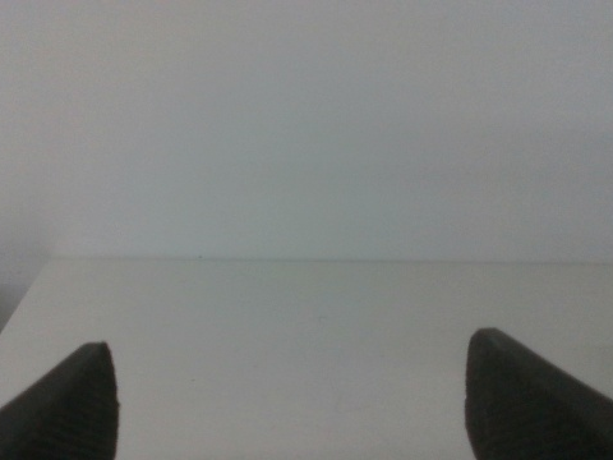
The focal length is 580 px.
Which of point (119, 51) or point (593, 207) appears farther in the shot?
point (593, 207)

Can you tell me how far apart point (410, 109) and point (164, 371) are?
359 mm

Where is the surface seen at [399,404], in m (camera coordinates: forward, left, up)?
(0.458, -0.073, -0.137)

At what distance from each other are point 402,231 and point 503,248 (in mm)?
122

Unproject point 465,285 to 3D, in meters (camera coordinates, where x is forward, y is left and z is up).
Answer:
(0.635, -0.172, -0.060)

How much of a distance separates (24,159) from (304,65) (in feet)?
1.018

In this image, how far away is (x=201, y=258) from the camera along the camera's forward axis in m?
0.667

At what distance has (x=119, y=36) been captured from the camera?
1.840ft

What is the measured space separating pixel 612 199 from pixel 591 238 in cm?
4.9

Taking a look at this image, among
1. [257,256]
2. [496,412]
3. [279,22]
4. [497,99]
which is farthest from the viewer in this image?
[257,256]

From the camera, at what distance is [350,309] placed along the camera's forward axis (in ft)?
1.900

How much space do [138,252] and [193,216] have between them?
0.079m

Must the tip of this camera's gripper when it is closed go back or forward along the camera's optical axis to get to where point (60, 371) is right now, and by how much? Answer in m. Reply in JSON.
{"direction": "back", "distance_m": 0.020}

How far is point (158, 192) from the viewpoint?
62.9 cm

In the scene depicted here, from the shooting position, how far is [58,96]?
0.579 metres

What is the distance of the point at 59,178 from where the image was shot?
2.016 feet

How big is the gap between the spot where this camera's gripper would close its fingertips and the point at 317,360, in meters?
0.393

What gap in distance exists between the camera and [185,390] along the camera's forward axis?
0.460m

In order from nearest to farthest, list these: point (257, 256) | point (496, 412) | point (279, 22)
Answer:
point (496, 412), point (279, 22), point (257, 256)

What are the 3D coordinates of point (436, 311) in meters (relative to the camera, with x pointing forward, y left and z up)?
(0.586, -0.130, -0.081)

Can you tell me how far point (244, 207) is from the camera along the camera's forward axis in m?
0.644

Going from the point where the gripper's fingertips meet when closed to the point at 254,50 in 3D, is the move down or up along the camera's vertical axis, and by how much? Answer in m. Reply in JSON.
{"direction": "up", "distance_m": 0.208}

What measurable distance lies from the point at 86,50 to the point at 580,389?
57.4 cm

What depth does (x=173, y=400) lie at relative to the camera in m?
0.448

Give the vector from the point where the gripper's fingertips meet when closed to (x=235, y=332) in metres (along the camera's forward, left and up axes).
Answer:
(0.417, 0.065, -0.067)

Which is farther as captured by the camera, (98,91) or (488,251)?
(488,251)
